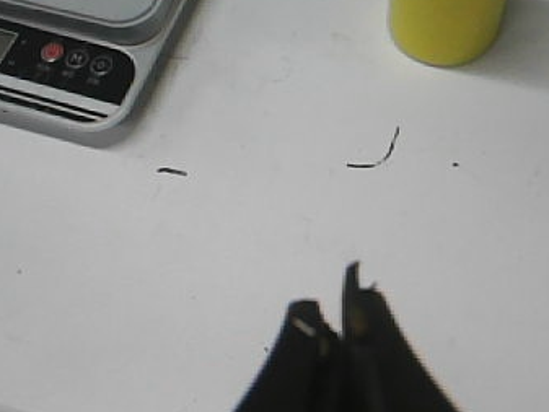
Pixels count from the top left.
From the camera, how far is pixel (512,365)? Reply in plain English. Somewhere near 365 mm.
Distance from pixel (310,8) to pixel (395,90)? Reply in plain English. It comes to 75 mm.
Looking at this photo, what's the depth of pixel (395,90)? Reply in plain English. 437 mm, roughly.
